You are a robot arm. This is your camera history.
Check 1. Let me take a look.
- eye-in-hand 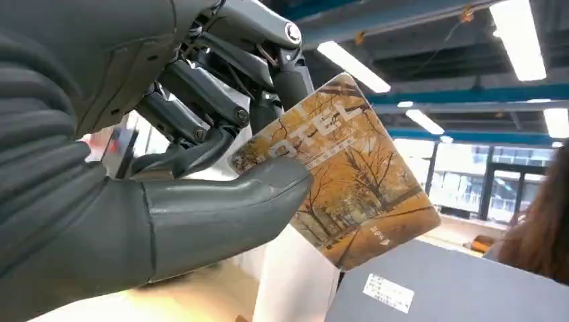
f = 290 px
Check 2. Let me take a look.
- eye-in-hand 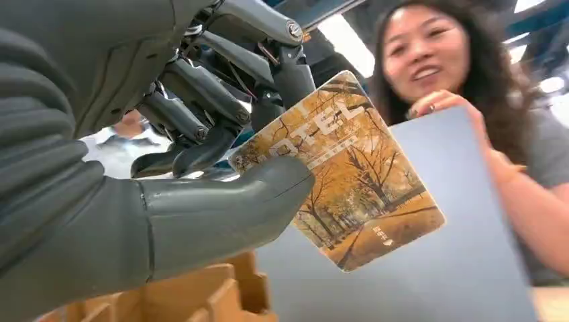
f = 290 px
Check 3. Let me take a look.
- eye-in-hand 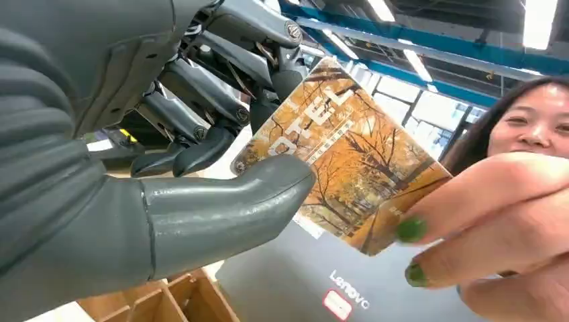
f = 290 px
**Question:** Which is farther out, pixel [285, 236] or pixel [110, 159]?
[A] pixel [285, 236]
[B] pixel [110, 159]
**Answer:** B

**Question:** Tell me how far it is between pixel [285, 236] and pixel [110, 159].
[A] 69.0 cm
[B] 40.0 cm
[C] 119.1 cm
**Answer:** B

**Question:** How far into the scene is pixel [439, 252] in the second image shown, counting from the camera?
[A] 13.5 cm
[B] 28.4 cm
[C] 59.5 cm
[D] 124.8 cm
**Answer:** B

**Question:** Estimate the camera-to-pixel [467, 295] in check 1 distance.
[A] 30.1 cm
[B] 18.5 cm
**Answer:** A

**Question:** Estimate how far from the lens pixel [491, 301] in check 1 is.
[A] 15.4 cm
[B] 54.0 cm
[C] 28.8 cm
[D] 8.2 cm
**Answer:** C

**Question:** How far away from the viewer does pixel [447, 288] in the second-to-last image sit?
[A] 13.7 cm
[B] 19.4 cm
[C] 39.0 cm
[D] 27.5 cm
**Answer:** D

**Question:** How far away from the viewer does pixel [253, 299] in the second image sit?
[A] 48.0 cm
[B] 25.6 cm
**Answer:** B

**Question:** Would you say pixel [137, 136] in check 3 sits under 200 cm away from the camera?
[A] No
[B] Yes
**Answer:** B

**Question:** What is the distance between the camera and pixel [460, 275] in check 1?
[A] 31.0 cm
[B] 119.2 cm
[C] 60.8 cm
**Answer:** A

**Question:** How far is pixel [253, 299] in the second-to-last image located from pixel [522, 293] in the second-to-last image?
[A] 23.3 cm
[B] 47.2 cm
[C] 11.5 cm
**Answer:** A

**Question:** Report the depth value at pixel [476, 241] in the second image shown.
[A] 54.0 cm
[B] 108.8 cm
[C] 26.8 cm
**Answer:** C

